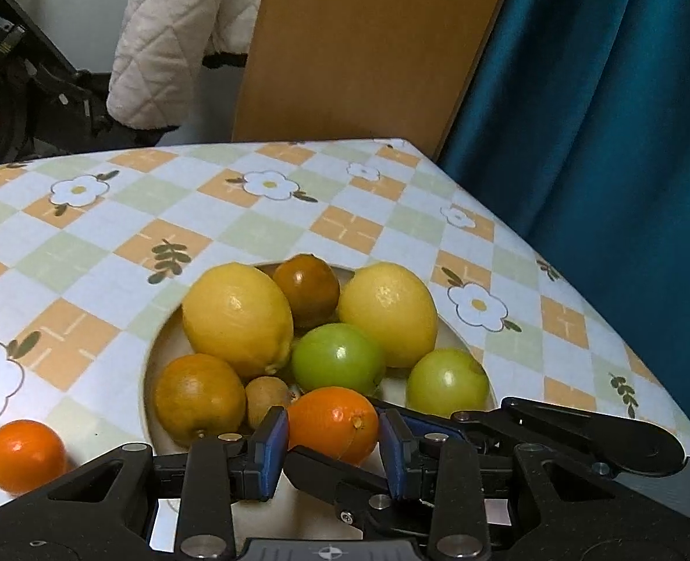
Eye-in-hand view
Is it the case that the surface at (413, 38) is closer to the camera than the surface at (298, 379)? Return a boolean.
=> False
What depth would a depth sensor at the camera report for the surface at (142, 179), in cm? Digits only.
=> 36.2
How far from the camera would you say the surface at (52, 509) is, in cm? Digits only.
=> 5.6
I'd like to know the distance between the surface at (561, 264) and the surface at (125, 269). [cm] Digits only.
=> 51.2
